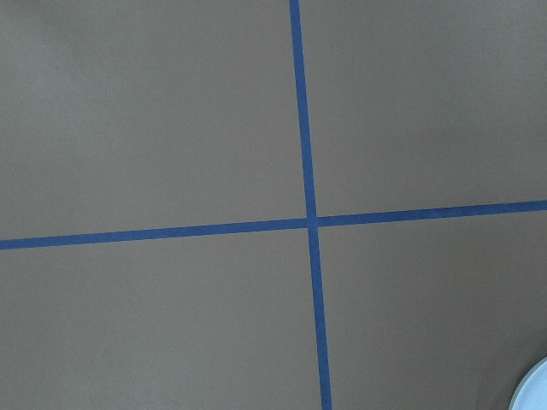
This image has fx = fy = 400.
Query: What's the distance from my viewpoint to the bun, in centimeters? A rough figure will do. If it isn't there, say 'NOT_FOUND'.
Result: NOT_FOUND
Query: Tell me how far into the scene point (332,166) sits, measured from the camera. Report lengths in centimeters. A rough figure will do.
Result: The camera is separated from point (332,166) by 40 cm.
Query: The plate is how far from the camera, in centimeters? A rough figure will do. If it isn't there, say 'NOT_FOUND'.
Result: The plate sits 37 cm from the camera.
Query: distance camera point (97,219)
Report lengths in centimeters. A rough figure will do.
Result: Looking through the camera, point (97,219) is about 41 cm away.
